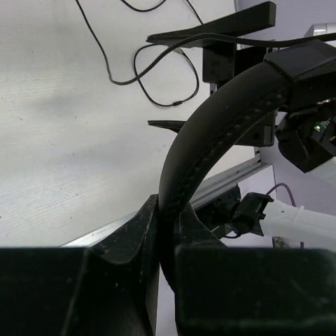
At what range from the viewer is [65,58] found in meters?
0.44

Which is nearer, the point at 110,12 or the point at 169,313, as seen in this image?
the point at 110,12

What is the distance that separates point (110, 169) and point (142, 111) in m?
0.13

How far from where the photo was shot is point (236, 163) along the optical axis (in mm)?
742

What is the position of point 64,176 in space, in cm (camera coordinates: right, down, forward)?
(-16.4, 1.3, 44.0)

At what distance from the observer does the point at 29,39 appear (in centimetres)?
40.2

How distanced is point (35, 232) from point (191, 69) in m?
0.45

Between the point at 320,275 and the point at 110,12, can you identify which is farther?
the point at 110,12

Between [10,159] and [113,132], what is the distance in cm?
16.9

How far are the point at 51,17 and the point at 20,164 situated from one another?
0.23 meters

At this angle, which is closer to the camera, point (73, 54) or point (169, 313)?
point (73, 54)

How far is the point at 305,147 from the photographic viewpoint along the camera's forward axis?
1.147 feet

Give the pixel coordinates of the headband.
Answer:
[213, 133]

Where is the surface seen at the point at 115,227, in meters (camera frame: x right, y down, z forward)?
(-0.095, 0.108, 0.505)

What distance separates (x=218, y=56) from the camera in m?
0.31

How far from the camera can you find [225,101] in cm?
9.4

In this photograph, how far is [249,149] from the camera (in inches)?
30.71

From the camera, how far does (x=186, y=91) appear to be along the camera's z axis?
0.61 meters
